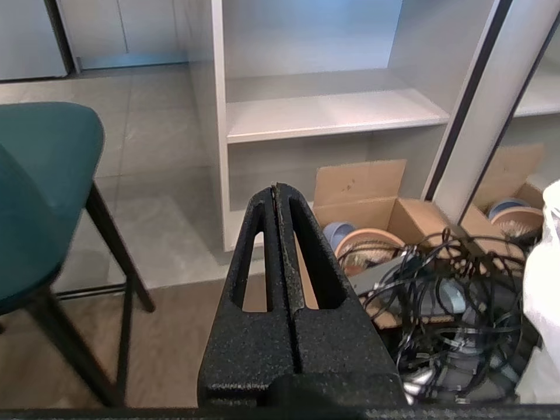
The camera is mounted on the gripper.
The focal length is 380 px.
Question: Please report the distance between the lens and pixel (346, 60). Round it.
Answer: I'd estimate 112 cm.

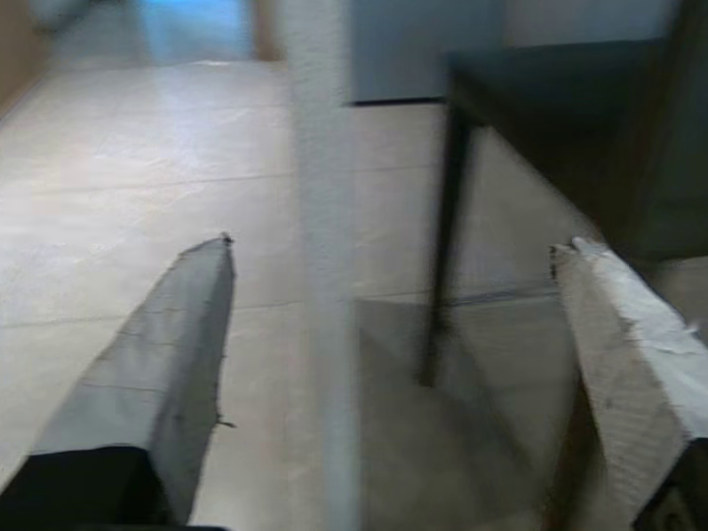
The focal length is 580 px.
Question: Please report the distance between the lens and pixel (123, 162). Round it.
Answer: I'd estimate 178 cm.

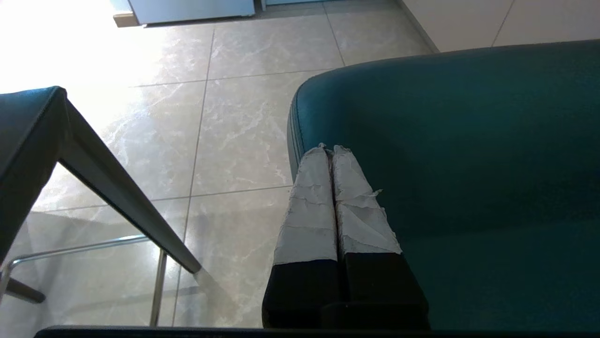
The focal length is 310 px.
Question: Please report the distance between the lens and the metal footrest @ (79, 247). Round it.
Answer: I'd estimate 80 cm.

